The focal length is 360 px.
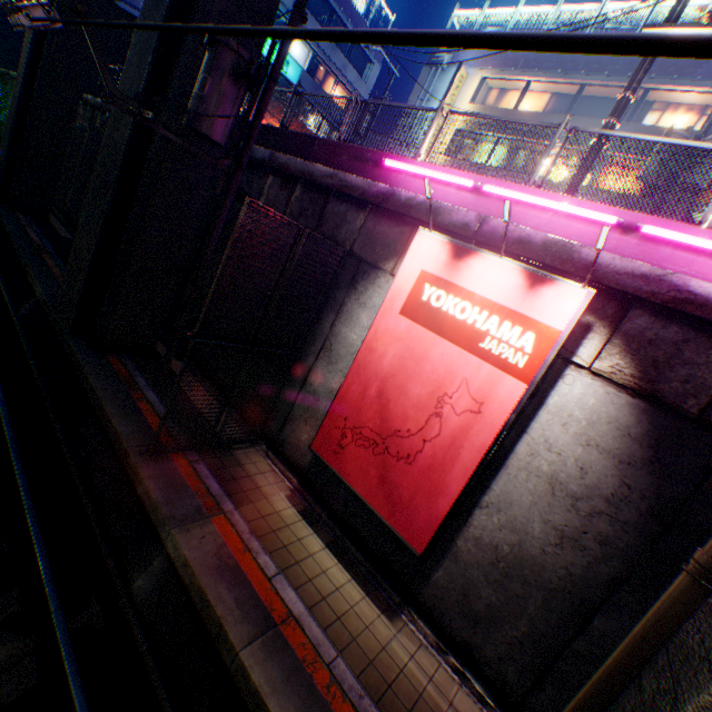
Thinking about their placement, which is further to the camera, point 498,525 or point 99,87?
point 99,87

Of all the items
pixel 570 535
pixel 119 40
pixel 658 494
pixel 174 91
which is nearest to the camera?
pixel 658 494

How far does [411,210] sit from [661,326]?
13.6ft

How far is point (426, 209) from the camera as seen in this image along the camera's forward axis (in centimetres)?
628

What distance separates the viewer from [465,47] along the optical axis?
39.8 inches

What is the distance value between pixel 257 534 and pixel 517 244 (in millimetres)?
6268

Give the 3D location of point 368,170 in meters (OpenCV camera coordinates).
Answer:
(0.28, -4.05, 7.78)

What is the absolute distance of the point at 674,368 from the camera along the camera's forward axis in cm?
431

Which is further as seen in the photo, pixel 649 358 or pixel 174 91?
pixel 174 91

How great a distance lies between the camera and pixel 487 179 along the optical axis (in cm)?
622

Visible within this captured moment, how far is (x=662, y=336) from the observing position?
14.4 feet

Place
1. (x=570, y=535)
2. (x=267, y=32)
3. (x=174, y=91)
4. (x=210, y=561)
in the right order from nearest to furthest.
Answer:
(x=267, y=32), (x=570, y=535), (x=210, y=561), (x=174, y=91)

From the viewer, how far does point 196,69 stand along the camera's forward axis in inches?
298

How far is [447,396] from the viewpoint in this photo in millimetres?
5266

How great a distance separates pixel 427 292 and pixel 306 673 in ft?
17.7

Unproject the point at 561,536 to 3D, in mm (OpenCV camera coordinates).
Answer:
(2811, 2476, 4875)

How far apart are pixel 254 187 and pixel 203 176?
133 cm

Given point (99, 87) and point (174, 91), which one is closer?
point (174, 91)

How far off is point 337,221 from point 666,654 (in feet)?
25.7

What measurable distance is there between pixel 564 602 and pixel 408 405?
3304 mm

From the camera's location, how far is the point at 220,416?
7.20m

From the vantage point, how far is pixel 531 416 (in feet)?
17.1

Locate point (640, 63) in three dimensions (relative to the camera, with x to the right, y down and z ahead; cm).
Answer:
(473, -486, 593)
